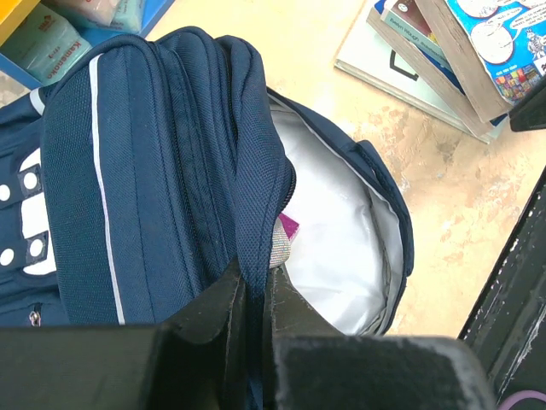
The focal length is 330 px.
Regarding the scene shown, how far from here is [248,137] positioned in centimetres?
12.5

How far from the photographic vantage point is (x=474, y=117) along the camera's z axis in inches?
15.01

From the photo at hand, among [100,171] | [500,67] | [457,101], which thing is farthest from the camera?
[457,101]

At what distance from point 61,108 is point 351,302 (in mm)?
301

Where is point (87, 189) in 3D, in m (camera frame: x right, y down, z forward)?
(-0.105, -0.010, 0.181)

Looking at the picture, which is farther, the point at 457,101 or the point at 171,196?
the point at 457,101

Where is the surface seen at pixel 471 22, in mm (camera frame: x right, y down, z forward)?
(194, -186, 331)

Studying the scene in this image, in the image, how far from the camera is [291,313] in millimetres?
84

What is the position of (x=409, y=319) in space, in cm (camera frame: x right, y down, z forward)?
(15.1, 12.8, 38.2)

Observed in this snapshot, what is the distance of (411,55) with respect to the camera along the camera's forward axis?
389mm

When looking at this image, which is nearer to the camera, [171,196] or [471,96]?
[171,196]

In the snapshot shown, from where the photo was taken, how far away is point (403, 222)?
32.3 centimetres

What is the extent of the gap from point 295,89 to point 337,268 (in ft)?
0.742

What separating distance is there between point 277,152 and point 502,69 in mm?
319

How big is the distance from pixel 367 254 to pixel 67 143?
289 mm

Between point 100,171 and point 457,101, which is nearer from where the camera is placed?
point 100,171

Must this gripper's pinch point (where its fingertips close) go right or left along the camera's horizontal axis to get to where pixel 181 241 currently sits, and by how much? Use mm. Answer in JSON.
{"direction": "left", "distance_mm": 35}

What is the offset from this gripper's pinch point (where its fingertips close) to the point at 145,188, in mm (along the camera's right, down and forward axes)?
(-55, -34, 10)

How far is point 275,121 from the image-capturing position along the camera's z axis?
37.5 centimetres

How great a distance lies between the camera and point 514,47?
12.90 inches

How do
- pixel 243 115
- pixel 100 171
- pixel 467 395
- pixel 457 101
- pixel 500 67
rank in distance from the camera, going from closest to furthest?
pixel 467 395, pixel 243 115, pixel 100 171, pixel 500 67, pixel 457 101

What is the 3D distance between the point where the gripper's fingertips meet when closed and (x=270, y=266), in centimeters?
3.5

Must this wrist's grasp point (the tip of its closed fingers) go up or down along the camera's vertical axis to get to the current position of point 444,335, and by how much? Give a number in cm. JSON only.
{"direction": "down", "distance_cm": 12.3}

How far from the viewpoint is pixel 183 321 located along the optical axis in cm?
7.7

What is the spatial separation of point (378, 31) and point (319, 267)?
292 millimetres

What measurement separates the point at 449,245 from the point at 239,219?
358 millimetres

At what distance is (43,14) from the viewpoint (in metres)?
0.349
